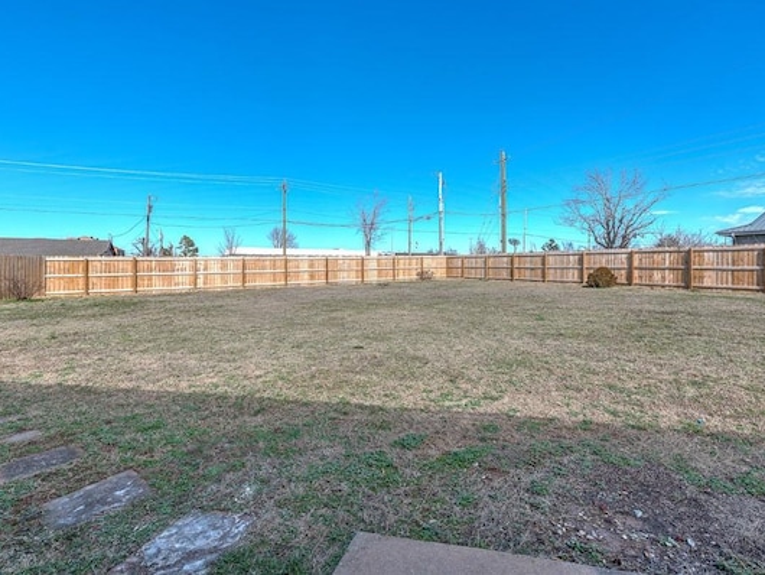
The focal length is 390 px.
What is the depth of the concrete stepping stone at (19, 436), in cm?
262.1
